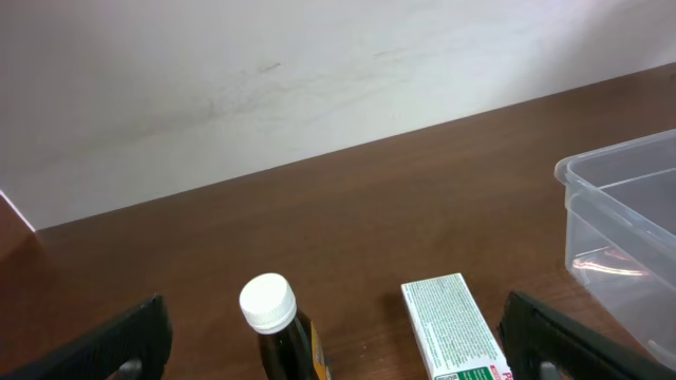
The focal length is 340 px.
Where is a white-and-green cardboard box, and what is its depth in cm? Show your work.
Position in the image: (461, 352)
Opposite edges: (419, 345), (485, 321)
Size in the image = sqrt((485 - 419)^2 + (345 - 321)^2) = 70 px
True size ≈ 5.1 cm
Distance = focal length * true size / size in the image = 340 * 5.1 / 70 = 24.8 cm
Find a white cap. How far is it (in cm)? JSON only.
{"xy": [266, 296], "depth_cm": 17.3}
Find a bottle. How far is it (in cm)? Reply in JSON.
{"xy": [292, 354], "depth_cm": 18.6}
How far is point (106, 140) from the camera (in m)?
0.599
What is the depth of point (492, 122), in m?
0.592
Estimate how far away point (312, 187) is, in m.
0.546
